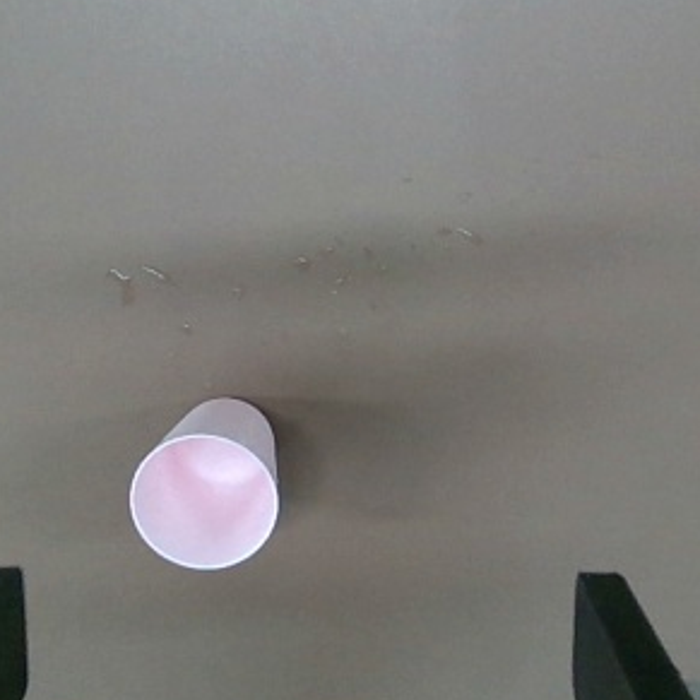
Ignore everything else; how wide is the pink cup? Answer: 8 cm
